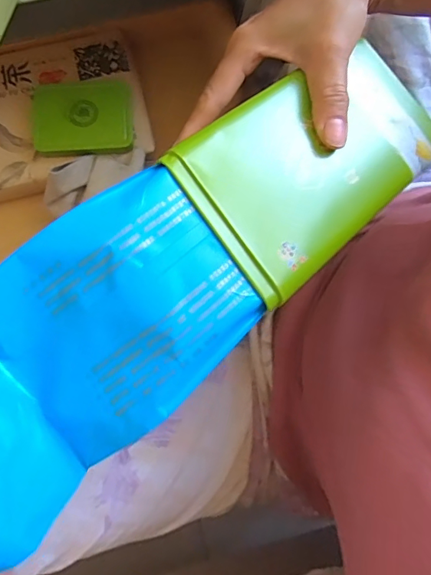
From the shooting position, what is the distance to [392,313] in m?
0.301

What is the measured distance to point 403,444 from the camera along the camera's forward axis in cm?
24.7

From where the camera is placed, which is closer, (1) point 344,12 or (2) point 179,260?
(2) point 179,260

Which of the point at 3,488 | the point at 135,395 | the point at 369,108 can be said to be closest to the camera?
the point at 3,488

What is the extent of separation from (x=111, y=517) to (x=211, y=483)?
0.094 m

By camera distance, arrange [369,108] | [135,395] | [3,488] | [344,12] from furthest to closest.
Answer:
[369,108], [344,12], [135,395], [3,488]

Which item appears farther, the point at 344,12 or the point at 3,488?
the point at 344,12

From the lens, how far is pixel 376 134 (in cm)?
27.0

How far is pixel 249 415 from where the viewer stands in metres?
0.422

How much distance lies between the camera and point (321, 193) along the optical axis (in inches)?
9.88

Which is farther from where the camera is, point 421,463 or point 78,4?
point 78,4

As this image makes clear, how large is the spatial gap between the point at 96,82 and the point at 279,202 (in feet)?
0.930

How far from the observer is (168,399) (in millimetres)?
216

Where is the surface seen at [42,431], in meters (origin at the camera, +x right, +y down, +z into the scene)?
(-0.079, 0.062, 0.217)

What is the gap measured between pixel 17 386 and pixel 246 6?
15.01 inches

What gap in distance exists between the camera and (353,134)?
0.261 m

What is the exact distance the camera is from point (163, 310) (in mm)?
212

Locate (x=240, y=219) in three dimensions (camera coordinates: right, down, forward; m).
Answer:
(0.012, -0.035, 0.228)

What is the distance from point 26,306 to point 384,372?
0.629ft

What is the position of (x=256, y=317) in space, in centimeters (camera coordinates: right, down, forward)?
(1.8, 1.2, 23.3)

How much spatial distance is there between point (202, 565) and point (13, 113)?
526 mm

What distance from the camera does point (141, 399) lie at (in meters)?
0.215

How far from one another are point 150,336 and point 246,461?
0.240 m
